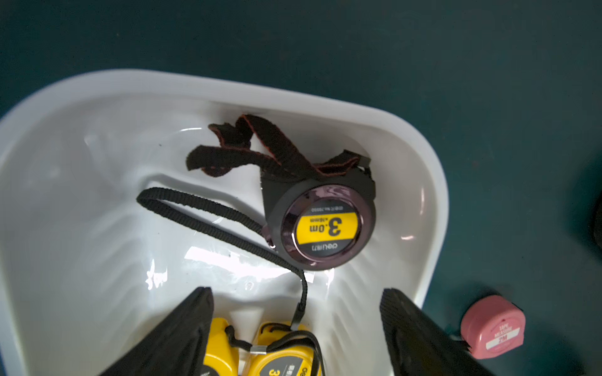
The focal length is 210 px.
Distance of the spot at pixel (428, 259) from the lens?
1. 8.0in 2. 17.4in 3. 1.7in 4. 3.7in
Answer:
4.
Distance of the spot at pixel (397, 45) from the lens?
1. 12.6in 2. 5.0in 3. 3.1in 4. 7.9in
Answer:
2.
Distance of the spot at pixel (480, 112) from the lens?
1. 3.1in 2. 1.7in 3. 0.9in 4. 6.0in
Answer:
4.
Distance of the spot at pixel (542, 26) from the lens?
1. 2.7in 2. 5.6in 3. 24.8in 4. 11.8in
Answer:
2.
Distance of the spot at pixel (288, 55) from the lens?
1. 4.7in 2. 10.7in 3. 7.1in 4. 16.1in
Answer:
1.
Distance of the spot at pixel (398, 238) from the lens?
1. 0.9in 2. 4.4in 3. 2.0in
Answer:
2.
